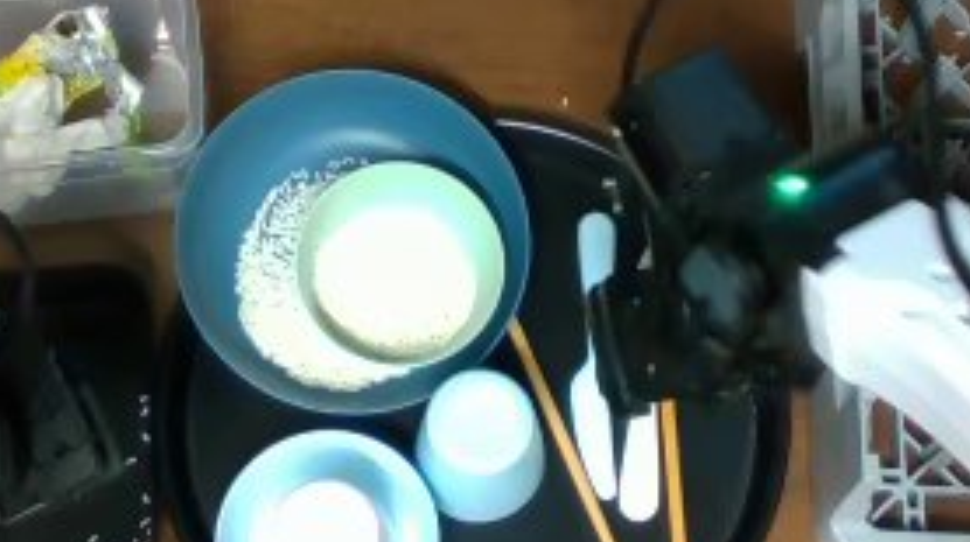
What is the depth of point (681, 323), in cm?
73.3
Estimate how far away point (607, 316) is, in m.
0.765
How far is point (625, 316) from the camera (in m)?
0.757
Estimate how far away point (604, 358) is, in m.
0.771
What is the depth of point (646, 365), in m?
0.751
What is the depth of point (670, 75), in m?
0.662
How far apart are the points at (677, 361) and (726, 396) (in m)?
0.031
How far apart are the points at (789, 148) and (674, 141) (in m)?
0.049
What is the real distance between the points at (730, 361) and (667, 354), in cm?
4.0
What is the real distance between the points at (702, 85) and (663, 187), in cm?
4.9
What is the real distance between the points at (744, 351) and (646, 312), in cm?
6.7
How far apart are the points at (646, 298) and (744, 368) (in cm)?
6.0
